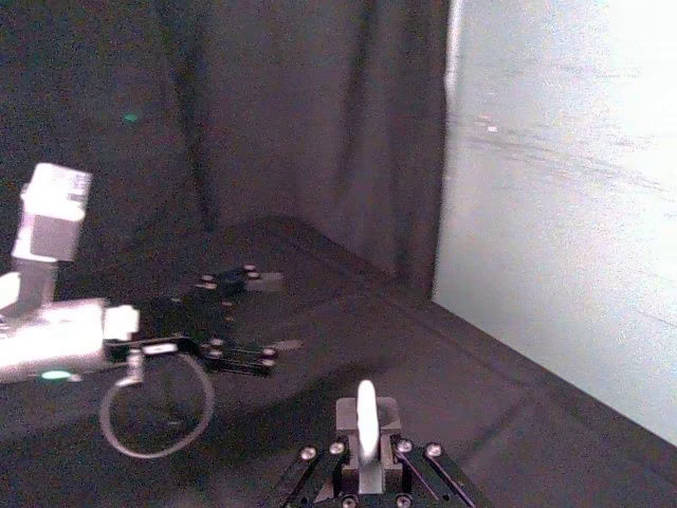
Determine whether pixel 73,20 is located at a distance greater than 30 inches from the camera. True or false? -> false
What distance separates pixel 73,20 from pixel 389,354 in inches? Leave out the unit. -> 24.4
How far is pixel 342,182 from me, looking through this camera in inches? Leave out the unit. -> 34.3
